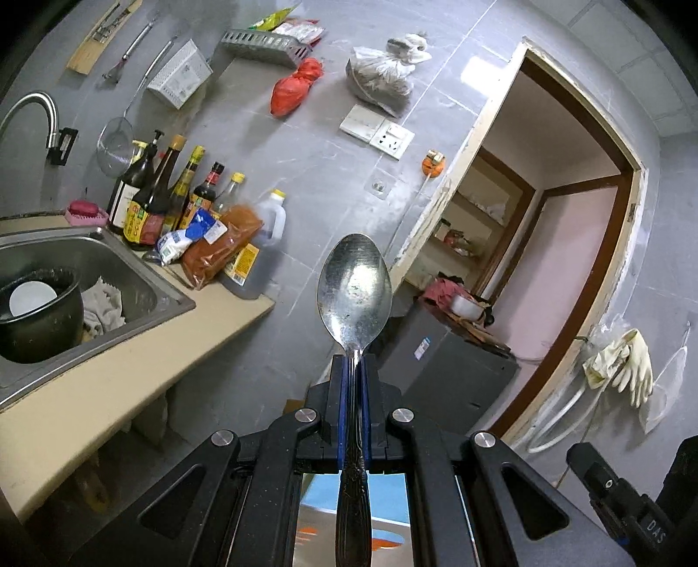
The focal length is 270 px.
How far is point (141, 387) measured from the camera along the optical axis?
22.1cm

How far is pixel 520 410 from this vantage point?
786 millimetres

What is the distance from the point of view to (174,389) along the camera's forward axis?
753 millimetres

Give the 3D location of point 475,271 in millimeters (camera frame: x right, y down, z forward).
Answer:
(980, -184, 1937)

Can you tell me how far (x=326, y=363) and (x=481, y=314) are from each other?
1.02 metres

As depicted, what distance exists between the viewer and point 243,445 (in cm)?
6.8

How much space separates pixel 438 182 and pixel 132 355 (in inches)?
27.46

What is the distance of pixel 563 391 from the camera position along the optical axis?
680 millimetres

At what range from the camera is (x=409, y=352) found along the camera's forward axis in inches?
48.69

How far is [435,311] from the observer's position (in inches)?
54.06

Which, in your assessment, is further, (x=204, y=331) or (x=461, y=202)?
(x=461, y=202)

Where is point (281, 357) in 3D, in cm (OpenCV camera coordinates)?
(-18.8, 17.2, 70.2)

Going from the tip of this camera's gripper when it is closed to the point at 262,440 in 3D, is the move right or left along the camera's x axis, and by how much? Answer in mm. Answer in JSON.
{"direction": "left", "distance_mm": 27}

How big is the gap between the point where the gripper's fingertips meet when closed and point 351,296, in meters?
0.03

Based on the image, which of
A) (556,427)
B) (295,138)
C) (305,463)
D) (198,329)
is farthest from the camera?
(556,427)

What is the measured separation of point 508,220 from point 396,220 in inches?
65.51

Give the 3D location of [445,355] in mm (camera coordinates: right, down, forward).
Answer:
(396, 253, 1050)

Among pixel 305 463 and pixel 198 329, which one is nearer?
pixel 305 463

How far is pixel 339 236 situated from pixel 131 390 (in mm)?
536

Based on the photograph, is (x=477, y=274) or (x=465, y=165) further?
(x=477, y=274)

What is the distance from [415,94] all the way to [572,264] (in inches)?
46.14

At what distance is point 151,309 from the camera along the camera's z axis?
0.39 meters

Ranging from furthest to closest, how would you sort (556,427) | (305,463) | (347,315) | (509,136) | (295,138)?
(509,136) → (556,427) → (295,138) → (347,315) → (305,463)

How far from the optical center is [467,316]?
1.32 metres

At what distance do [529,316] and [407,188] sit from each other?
1.15 m

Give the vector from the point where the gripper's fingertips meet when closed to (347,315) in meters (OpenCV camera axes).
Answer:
(-0.001, -0.024, 0.003)

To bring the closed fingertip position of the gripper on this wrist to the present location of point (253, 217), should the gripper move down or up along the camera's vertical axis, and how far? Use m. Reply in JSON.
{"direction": "up", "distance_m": 0.201}
